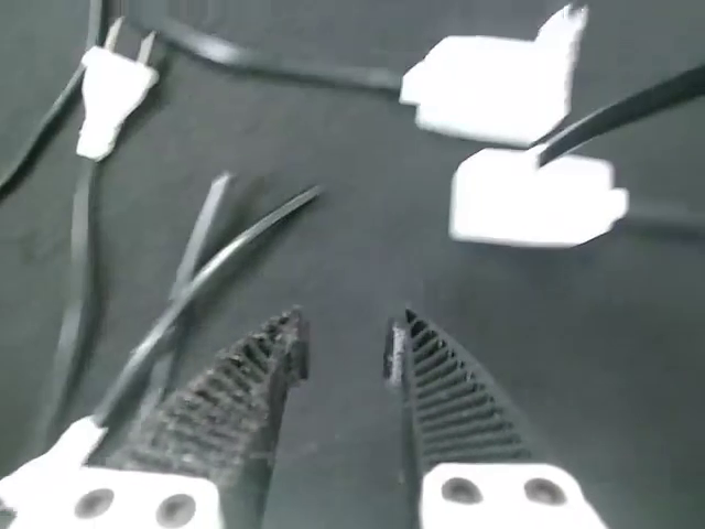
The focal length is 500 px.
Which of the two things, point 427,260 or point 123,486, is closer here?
point 123,486

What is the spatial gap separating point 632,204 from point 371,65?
0.12 m

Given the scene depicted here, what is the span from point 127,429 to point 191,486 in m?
0.14

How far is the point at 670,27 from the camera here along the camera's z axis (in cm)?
20.4

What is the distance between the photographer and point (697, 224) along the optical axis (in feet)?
0.65

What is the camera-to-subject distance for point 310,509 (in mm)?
191

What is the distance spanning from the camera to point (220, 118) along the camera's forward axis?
20.3 centimetres

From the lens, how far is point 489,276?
19.6cm

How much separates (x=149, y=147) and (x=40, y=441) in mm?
122

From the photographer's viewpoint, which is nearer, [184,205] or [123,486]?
[123,486]

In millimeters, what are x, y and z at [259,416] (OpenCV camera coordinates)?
(-16, 30, 95)

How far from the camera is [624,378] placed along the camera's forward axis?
19.3cm

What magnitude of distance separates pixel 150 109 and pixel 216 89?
28 millimetres

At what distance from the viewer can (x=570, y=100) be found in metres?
0.20

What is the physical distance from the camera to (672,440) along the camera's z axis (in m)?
0.19

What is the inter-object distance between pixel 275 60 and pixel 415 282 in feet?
0.35

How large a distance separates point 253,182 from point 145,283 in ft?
0.19

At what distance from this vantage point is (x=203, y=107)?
20.3 centimetres

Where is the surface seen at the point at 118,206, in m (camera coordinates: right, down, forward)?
(-0.090, -0.020, 0.200)

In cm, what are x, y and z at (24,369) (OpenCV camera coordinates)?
(-12.5, 4.4, 19.5)
